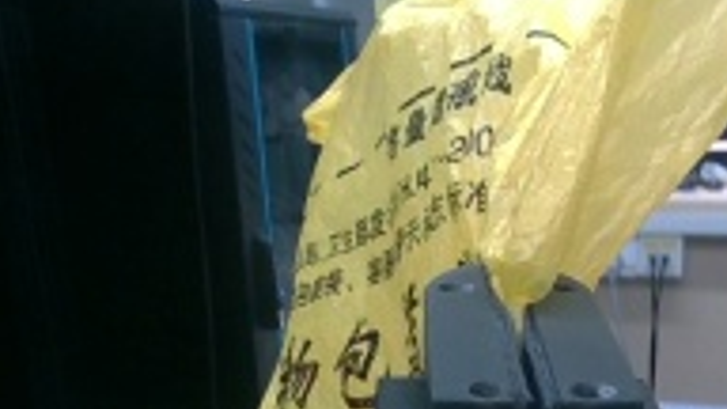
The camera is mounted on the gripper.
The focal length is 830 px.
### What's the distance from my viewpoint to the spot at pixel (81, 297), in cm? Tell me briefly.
About 154 cm from the camera.

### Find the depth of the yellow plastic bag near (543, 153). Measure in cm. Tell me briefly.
Maybe 11 cm.

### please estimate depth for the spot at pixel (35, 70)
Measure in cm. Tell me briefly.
150 cm from the camera.

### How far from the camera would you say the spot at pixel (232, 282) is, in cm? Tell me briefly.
Depth: 152 cm.

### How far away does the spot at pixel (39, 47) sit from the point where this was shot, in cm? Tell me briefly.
It's about 149 cm away.

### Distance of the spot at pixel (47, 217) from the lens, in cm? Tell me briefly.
Looks like 151 cm.

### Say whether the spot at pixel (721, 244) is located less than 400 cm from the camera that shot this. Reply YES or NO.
YES

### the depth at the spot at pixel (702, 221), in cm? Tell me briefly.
About 148 cm.

